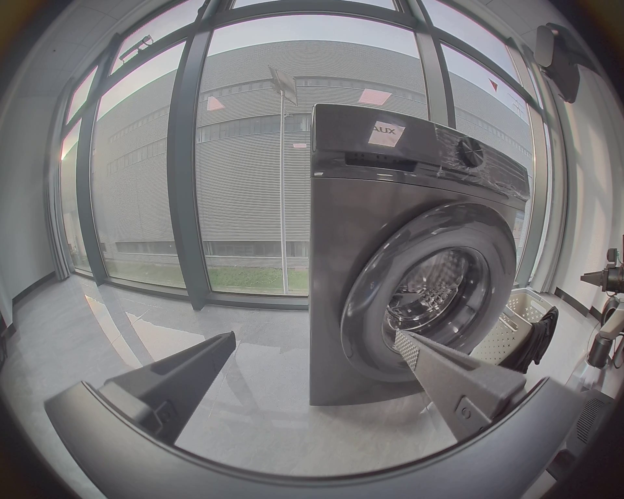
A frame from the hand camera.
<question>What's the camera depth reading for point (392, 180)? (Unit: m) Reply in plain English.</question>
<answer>0.241 metres or so.</answer>
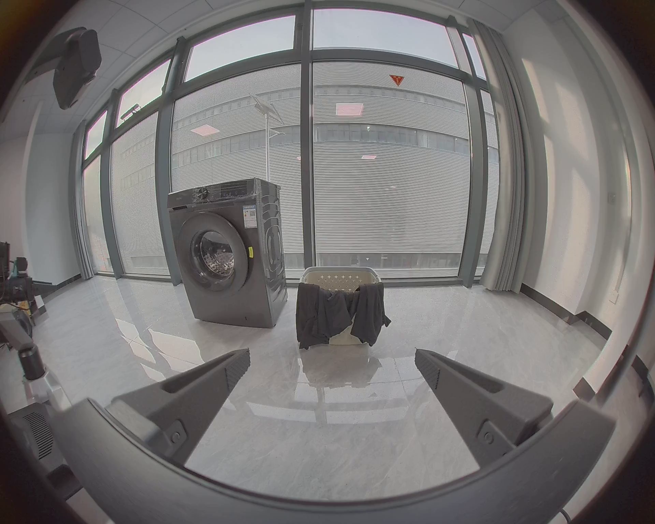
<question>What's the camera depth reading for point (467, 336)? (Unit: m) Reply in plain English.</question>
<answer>0.835 metres or so.</answer>
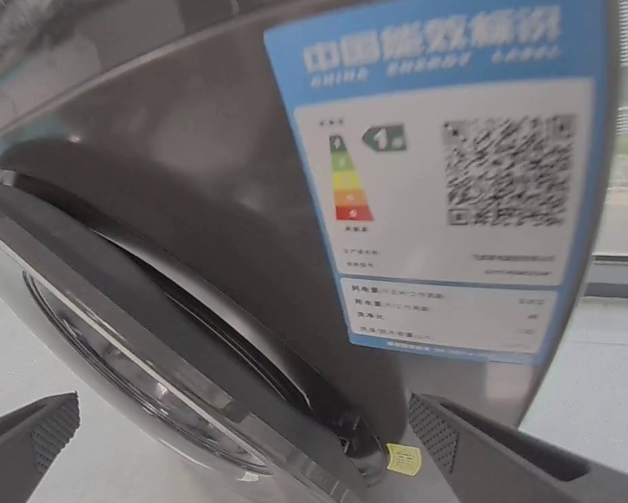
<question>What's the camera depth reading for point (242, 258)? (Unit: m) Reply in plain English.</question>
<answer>0.124 metres or so.</answer>
